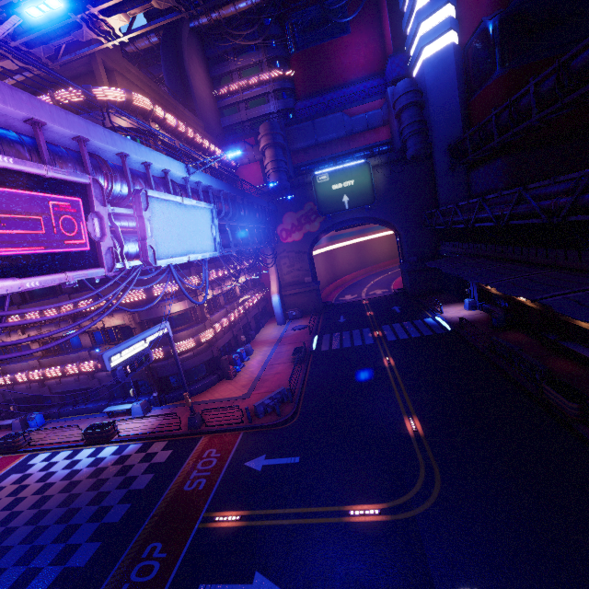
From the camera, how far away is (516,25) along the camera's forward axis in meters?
25.4

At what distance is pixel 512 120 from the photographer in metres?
22.8

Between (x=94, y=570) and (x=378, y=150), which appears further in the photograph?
(x=378, y=150)

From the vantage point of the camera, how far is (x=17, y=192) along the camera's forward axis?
23.5ft

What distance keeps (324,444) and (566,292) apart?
13.2 m

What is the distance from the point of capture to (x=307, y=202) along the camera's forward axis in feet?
131

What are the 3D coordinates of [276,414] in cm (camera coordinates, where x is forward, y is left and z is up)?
(1872, 114, -763)

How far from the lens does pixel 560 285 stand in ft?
45.2

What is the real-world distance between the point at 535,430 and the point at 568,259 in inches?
385

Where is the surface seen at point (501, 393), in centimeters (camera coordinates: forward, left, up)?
(1633, -1146, -549)

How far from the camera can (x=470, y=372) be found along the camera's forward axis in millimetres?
19047

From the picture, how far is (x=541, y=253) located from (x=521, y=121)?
12906 millimetres

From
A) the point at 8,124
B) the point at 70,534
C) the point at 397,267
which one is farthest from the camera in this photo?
the point at 397,267

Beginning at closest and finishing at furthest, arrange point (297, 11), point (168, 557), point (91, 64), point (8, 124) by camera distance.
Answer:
point (8, 124)
point (168, 557)
point (91, 64)
point (297, 11)

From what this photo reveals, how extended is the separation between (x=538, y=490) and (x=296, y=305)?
33.5 meters

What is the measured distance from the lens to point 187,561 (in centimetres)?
1080

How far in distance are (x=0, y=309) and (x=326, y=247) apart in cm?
4606

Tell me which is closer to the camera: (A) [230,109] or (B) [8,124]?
(B) [8,124]

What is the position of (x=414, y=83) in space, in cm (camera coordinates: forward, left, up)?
(3347, -1365, 2400)

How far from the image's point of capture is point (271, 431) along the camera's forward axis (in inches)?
687

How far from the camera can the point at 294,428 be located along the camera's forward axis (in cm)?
1725

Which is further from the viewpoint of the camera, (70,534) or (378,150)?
(378,150)

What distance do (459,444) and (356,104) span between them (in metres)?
40.3
